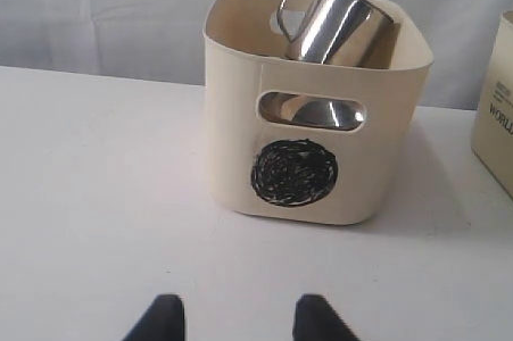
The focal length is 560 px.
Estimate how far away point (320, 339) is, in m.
0.095
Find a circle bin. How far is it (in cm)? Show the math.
Position in the image: (278, 169)
Edge pixels: (206, 93), (411, 116)
Size in pixels = sqrt((411 - 206)^2 + (116 - 93)^2) = 206 px
Physical size ≈ 15.7 cm
Depth = focal length * physical size / size in pixels = 560 * 15.7 / 206 = 42.7 cm
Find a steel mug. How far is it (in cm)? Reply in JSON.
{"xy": [341, 16], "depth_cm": 52.1}
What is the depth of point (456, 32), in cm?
71.5
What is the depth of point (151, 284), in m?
0.391
